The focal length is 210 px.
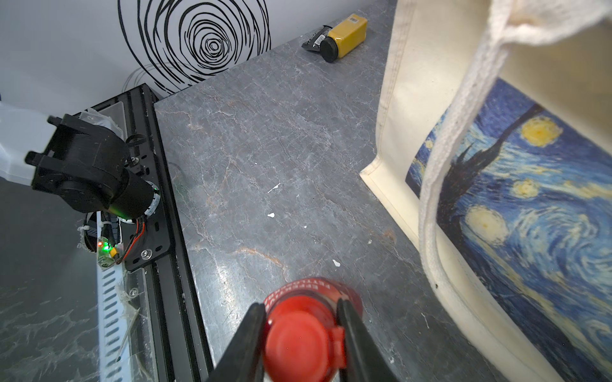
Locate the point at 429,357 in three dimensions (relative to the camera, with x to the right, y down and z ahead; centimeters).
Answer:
(14.4, 17.3, 23.7)

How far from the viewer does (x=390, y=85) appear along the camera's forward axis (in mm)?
199

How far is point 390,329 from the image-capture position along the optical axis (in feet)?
0.828

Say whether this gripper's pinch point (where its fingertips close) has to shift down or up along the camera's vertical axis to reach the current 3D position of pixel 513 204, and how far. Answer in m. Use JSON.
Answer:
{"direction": "up", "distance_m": 0.041}

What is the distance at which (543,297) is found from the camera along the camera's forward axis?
0.149m

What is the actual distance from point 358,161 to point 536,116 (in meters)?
0.234

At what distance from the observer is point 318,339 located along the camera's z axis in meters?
0.068

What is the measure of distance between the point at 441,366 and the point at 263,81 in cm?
52.1

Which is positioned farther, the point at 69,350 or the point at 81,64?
the point at 81,64

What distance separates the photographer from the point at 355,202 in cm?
32.5

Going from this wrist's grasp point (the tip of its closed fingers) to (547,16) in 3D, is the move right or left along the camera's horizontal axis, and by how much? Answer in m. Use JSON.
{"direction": "right", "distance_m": 0.080}

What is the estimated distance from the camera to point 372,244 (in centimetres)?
29.6

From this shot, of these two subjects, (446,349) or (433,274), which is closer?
(433,274)

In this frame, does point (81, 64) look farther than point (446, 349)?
Yes

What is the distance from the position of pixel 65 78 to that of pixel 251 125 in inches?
15.83

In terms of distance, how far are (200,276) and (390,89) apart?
32.2 centimetres

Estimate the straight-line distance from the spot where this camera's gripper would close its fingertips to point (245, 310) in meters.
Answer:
0.220

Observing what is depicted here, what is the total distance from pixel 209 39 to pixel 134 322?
0.547 meters

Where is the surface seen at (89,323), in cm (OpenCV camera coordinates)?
(-28.7, 17.1, 29.2)

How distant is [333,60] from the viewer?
46.0 centimetres

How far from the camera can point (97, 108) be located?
0.497 meters

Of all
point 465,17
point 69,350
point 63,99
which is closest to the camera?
point 465,17

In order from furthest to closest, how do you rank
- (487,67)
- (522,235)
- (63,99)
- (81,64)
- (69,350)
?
(63,99) → (81,64) → (69,350) → (522,235) → (487,67)

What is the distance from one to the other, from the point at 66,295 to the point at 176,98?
382 millimetres

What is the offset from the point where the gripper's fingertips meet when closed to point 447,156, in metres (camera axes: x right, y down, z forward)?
(0.082, -0.068, 0.024)

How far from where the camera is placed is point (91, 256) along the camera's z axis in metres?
0.336

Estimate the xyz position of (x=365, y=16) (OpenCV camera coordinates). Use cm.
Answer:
(16.1, -39.7, 52.4)
